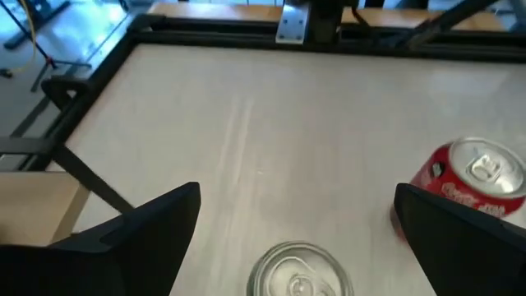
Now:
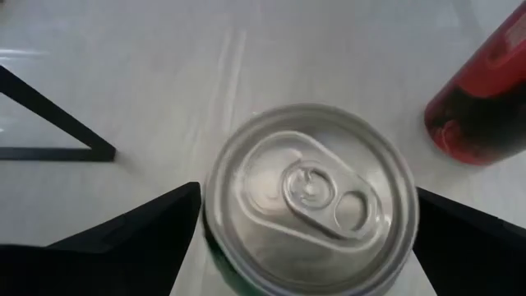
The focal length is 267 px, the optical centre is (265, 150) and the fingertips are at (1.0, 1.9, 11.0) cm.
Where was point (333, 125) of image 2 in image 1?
[316, 254]
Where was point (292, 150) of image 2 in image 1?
[294, 266]
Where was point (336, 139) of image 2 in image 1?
[317, 262]
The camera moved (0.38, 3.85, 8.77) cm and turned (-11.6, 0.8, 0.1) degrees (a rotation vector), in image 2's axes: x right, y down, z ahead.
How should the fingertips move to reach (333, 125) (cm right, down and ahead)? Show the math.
Same point in image 1: (316, 254)
Lens distortion: small
With the camera's turn undone = (316, 254) rotated by (11.6, -0.8, -0.1) degrees = (310, 195)
Disparity in y = 195 − 125 = 70 px
Pixels from centre = 195 − 150 = 45 px
Depth = (focal length × move down − pixels from centre × move ahead) ÷ disparity = (267 × 3.85 − 45 × 8.77) ÷ 70 = (1027.95 − 394.65) ÷ 70 = 633.3 ÷ 70 = 9.0 cm
Right of the camera = (x − centre x) × depth ÷ focal length = (333 − 265) × 9.0 ÷ 267 = 2.3 cm
Down from the camera = (y − centre y) × depth ÷ focal length = (125 − 150) × 9.0 ÷ 267 = -0.8 cm
Offset = (right, down, depth) − fingertips = (2.3, -0.8, 9.0) − (1.0, 1.9, 11.0) = (1.3, -2.7, -2.0) cm
Between the fingers? no
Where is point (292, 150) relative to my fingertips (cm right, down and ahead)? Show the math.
Same point in image 1: (294, 266)
Lens distortion: small
With the camera's turn undone = (294, 266) rotated by (11.6, -0.8, -0.1) degrees = (289, 206)
Disparity in y = 206 − 150 = 56 px
Pixels from centre = 206 − 150 = 56 px
Depth = (focal length × move down − pixels from centre × move ahead) ÷ disparity = (267 × 3.85 − 56 × 8.77) ÷ 56 = (1027.95 − 491.12) ÷ 56 = 536.83 ÷ 56 = 9.6 cm
Right of the camera = (x − centre x) × depth ÷ focal length = (292 − 265) × 9.6 ÷ 267 = 1.0 cm
Down from the camera = (y − centre y) × depth ÷ focal length = (150 − 150) × 9.6 ÷ 267 = 0.0 cm
Offset = (right, down, depth) − fingertips = (1.0, 0.0, 9.6) − (1.0, 1.9, 11.0) = (0.0, -1.9, -1.4) cm
Between the fingers? no
